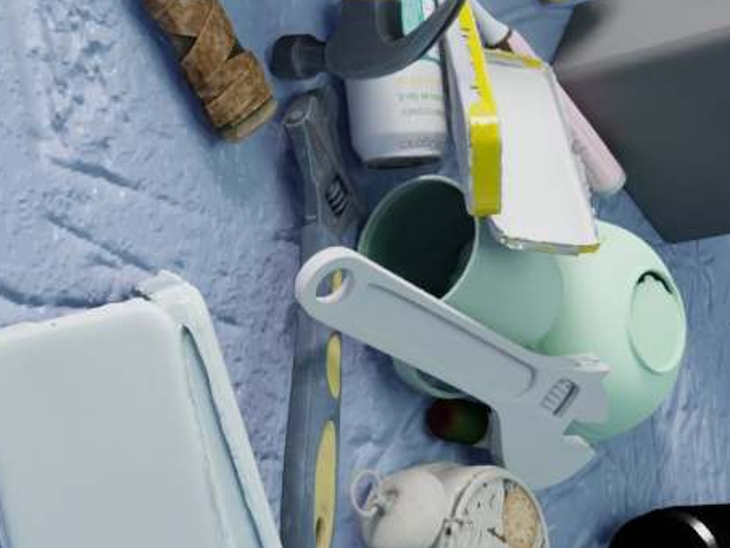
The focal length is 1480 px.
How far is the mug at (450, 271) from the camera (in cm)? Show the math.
Edge pixels: (424, 175), (533, 347)
True size: about 11.4 cm
Size in pixels = sqrt((533 - 424)^2 + (347 - 175)^2) = 204 px
Distance from the camera = focal length * true size / size in pixels = 1480 * 11.4 / 204 = 82.7 cm
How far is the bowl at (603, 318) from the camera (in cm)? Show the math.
Edge pixels: (606, 221), (606, 440)
True size: about 13.9 cm
Size in pixels = 440 - 221 = 219 px
Distance from the camera = focal length * true size / size in pixels = 1480 * 13.9 / 219 = 93.9 cm
